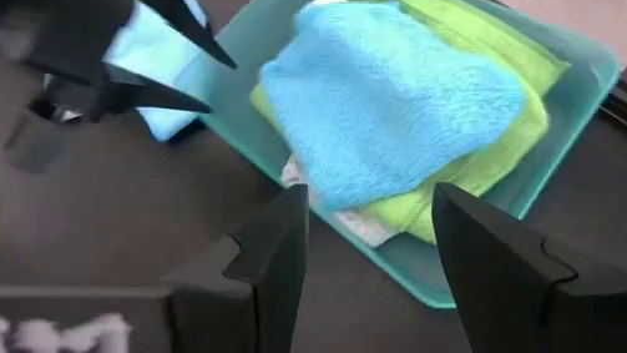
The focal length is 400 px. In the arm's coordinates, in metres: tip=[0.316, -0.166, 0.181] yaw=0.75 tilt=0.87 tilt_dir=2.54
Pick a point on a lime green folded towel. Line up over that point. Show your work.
Lime green folded towel: at (497, 174)
Where the gripper would land: (417, 283)
Gap right in the picture ~ 0.057 m
Gap up in the picture ~ 0.057 m
Picture right, in the arm's axes = (cos(yaw), sin(yaw)) = (cos(0.75), sin(0.75)) = (0.732, 0.682)
Picture up, in the arm's axes = (-sin(yaw), cos(yaw)) = (-0.682, 0.732)
Move = gap right * picture right + gap up * picture up = 0.057 * (0.732, 0.682) + 0.057 * (-0.682, 0.732) = (0.003, 0.081) m
Goal = tip + move = (0.316, -0.166) + (0.003, 0.081) = (0.319, -0.085) m
Distance to move = sqrt(0.003**2 + 0.081**2) = 0.081 m
Lined up already (within 0.02 m)? 0.081 >= 0.02, so no
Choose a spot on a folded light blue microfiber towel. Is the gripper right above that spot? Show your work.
Folded light blue microfiber towel: at (392, 102)
Where the gripper would land: (417, 283)
Gap right in the picture ~ -0.001 m
Gap up in the picture ~ 0.100 m
Picture right, in the arm's axes = (cos(yaw), sin(yaw)) = (cos(0.75), sin(0.75)) = (0.732, 0.682)
Picture up, in the arm's axes = (-sin(yaw), cos(yaw)) = (-0.682, 0.732)
Move = gap right * picture right + gap up * picture up = -0.001 * (0.732, 0.682) + 0.100 * (-0.682, 0.732) = (-0.069, 0.073) m
Goal = tip + move = (0.316, -0.166) + (-0.069, 0.073) = (0.247, -0.093) m
Distance to move = sqrt((-0.069)**2 + 0.073**2) = 0.100 m
Lined up (within 0.02 m)? 0.100 >= 0.02, so no
